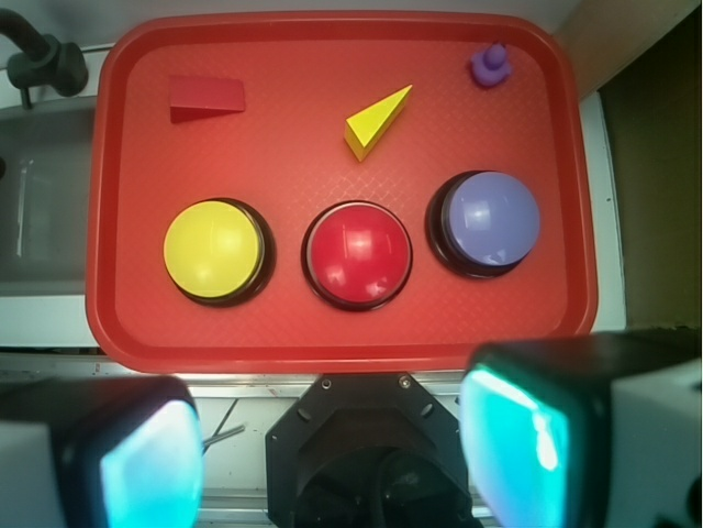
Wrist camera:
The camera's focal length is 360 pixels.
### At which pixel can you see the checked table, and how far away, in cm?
No checked table in view, so I can't say.

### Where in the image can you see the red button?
(358, 254)

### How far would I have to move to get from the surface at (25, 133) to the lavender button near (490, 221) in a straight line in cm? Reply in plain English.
Roughly 41.0 cm in a straight line.

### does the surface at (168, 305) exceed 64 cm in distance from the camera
no

